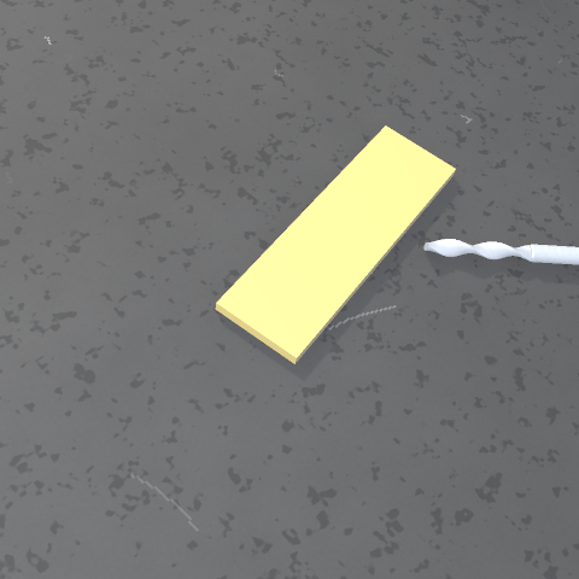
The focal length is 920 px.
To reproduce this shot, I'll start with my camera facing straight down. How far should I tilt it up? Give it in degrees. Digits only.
34

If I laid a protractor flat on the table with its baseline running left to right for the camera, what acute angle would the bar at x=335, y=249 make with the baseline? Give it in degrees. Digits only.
54

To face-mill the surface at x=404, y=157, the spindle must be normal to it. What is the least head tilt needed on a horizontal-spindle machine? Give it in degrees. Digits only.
90

